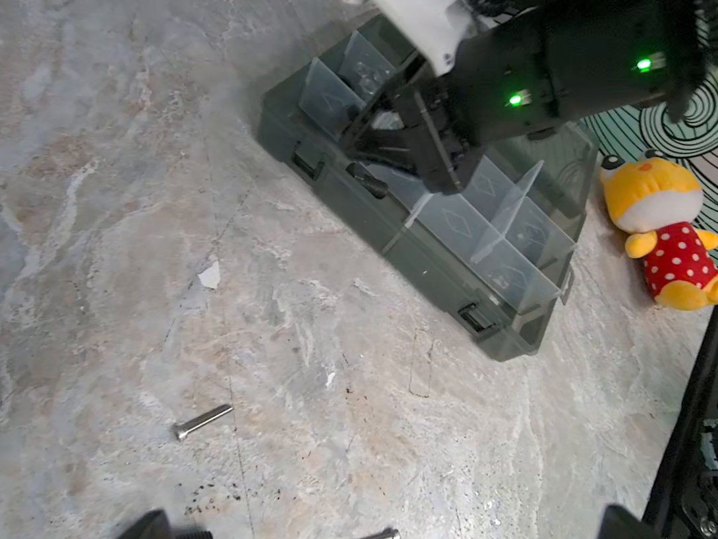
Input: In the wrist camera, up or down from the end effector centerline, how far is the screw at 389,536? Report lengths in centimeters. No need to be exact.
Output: down 20 cm
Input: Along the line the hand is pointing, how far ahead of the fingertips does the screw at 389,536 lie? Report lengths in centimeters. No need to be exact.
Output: 13 cm
